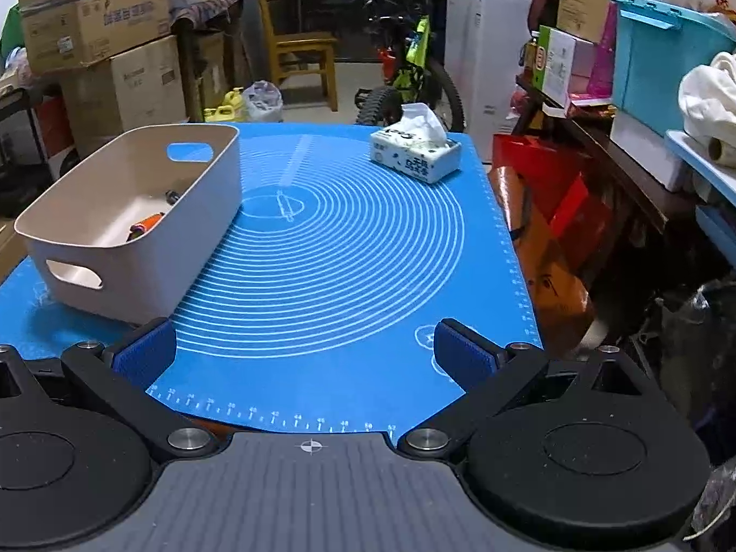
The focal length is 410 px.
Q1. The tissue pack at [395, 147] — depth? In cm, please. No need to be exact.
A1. 64

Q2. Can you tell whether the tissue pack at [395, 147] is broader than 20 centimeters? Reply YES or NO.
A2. NO

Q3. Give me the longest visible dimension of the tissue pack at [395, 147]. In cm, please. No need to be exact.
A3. 16

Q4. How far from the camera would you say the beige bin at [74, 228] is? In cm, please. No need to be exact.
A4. 47

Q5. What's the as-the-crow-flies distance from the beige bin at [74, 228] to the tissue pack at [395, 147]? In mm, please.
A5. 500

